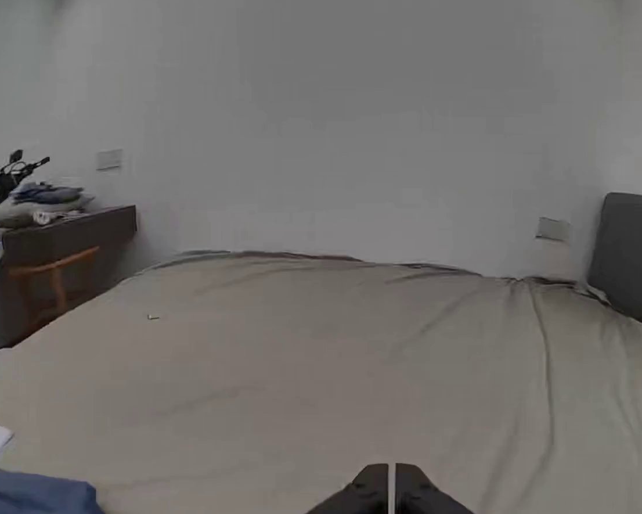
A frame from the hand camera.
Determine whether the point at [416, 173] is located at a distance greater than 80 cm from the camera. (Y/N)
Y.

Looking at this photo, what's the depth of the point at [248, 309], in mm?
About 854 mm.

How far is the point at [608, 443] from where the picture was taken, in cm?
About 31.8 cm.

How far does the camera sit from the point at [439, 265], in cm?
About 139.6 cm.

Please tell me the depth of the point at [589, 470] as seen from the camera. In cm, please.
About 27.7 cm.

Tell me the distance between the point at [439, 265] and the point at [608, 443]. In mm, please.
About 1110 mm.

